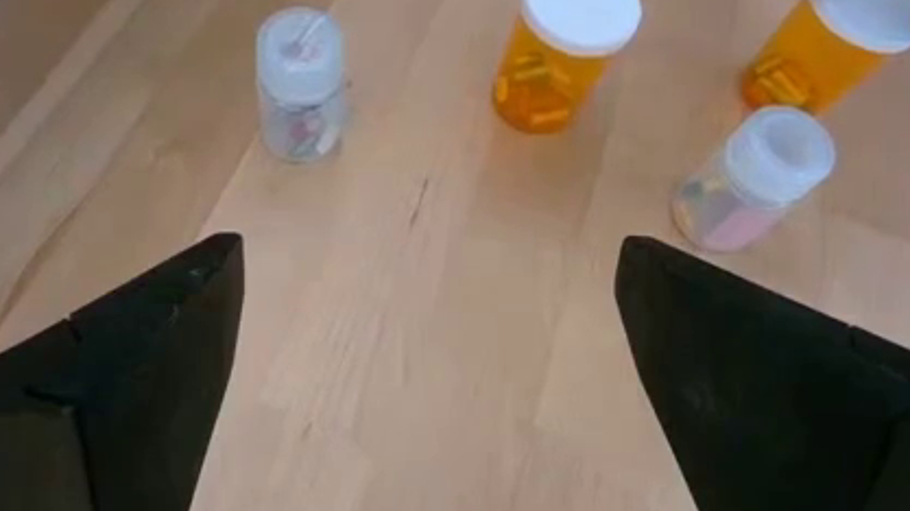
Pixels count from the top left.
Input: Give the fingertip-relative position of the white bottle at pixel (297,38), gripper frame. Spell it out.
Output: Left three centimetres / up one centimetre / forward sixteen centimetres
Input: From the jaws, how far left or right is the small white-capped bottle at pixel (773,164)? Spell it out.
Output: Right thirteen centimetres
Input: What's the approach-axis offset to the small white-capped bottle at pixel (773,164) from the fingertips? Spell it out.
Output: Fourteen centimetres
